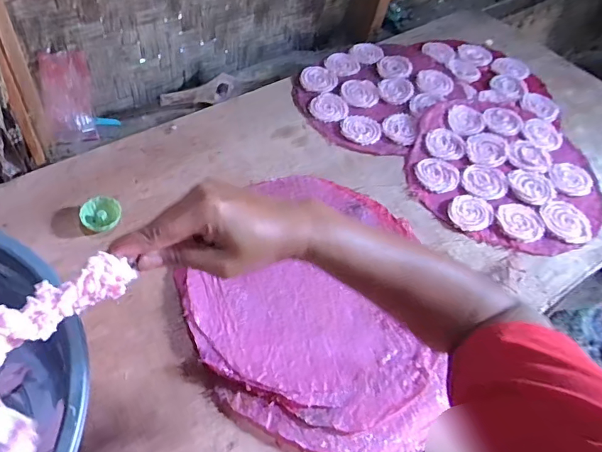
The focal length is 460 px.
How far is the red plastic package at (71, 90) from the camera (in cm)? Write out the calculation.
Endpoints: (60, 51), (72, 142)
Actual size ≈ 18.0 cm
Size in pixels = √((72 - 60)² + (142 - 51)²) = 92 px
Distance from the camera = focal length · actual size / size in pixels = 460 · 18.0 / 92 = 90.0 cm
